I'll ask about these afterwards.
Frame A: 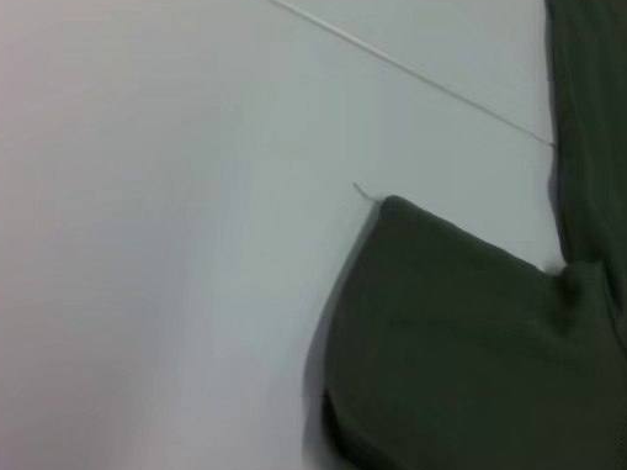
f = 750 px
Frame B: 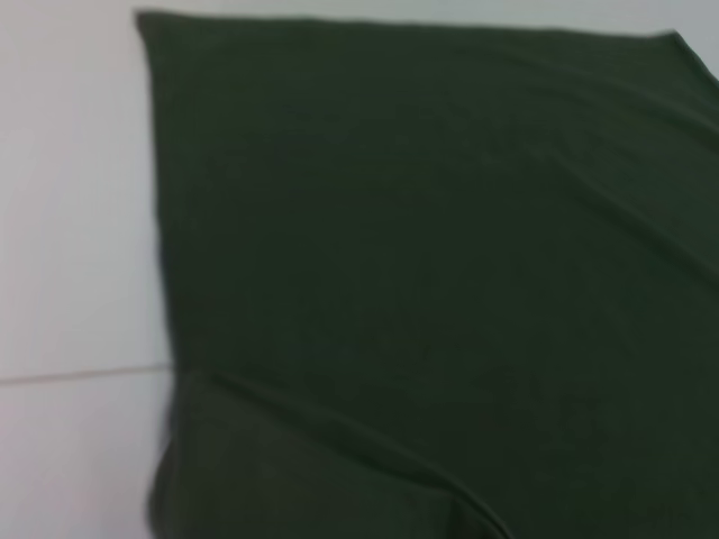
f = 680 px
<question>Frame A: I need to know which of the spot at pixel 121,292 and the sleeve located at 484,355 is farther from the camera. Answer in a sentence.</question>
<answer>Comparing how far the spot at pixel 121,292 and the sleeve located at 484,355 are from the camera, the farther is the sleeve located at 484,355.</answer>
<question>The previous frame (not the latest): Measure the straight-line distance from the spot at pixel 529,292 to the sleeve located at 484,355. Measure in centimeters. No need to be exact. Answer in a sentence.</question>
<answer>Measured point to point, the spot at pixel 529,292 and the sleeve located at 484,355 are 4 centimeters apart.</answer>
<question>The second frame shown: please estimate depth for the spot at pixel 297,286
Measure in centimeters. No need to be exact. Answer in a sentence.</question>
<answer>Measured from the camera, the spot at pixel 297,286 is 39 centimeters away.</answer>
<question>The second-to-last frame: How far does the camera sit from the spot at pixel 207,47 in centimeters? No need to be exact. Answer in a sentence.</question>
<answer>As far as I can tell, the spot at pixel 207,47 is 28 centimeters from the camera.</answer>
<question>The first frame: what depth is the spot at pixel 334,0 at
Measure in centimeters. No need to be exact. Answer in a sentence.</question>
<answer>The spot at pixel 334,0 appears at a camera distance of 33 centimeters.</answer>
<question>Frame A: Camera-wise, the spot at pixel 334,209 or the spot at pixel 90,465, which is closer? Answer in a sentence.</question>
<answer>Of the spot at pixel 334,209 and the spot at pixel 90,465, the one in front from the camera's view is the spot at pixel 90,465.</answer>
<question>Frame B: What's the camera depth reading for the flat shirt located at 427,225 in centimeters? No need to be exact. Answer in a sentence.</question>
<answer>The distance between the lens and the flat shirt located at 427,225 is 44 centimeters.</answer>
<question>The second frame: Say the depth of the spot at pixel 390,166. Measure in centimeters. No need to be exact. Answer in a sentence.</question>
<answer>The spot at pixel 390,166 is at a depth of 48 centimeters.</answer>
